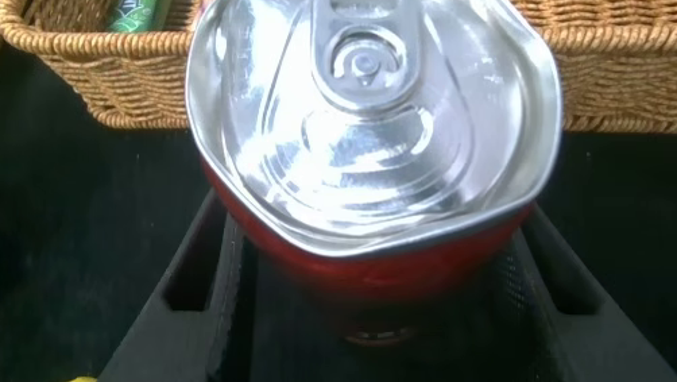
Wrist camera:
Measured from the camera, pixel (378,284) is 9 cm away.
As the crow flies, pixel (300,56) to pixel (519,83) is 4 cm.
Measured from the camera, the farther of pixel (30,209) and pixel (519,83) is pixel (30,209).
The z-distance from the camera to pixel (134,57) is 18 cm.
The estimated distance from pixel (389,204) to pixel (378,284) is 2 cm.
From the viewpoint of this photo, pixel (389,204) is 8 cm away.
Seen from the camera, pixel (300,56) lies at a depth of 9 cm.
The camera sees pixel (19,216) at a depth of 22 cm.
